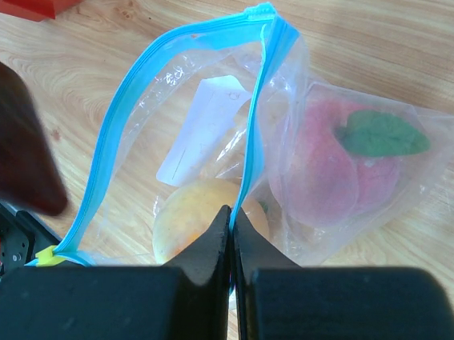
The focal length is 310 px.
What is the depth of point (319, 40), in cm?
21.2
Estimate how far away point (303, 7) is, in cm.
21.6
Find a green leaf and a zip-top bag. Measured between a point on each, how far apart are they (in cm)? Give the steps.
Green leaf: at (374, 134), depth ≈ 20.0 cm
Zip-top bag: at (218, 118), depth ≈ 25.4 cm
Difference in the image plane ≈ 10.5 cm
Depth difference = 25.4 - 20.0 = 5.4 cm
Total distance = sqrt(difference in the image plane^2 + depth difference^2) = sqrt(10.5^2 + 5.4^2) = 11.8 cm
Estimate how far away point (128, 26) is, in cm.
29.5
